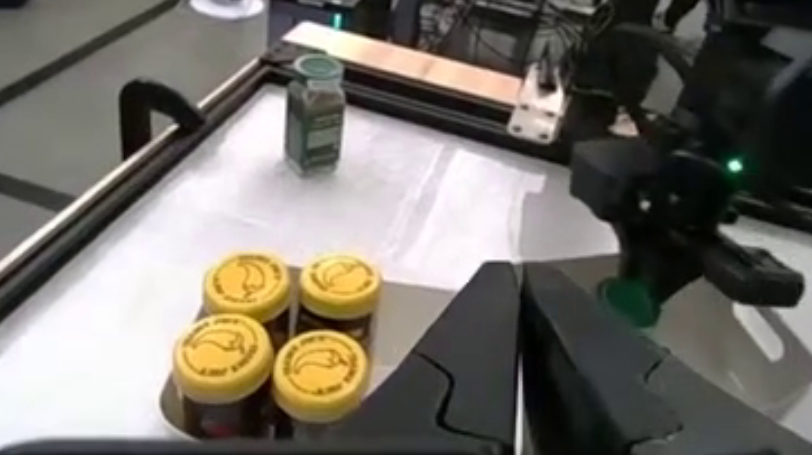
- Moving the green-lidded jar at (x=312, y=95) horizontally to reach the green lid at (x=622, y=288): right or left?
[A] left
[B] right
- [B] right
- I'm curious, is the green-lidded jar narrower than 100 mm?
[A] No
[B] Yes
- [B] Yes
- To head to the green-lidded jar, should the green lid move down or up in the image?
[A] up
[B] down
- [A] up
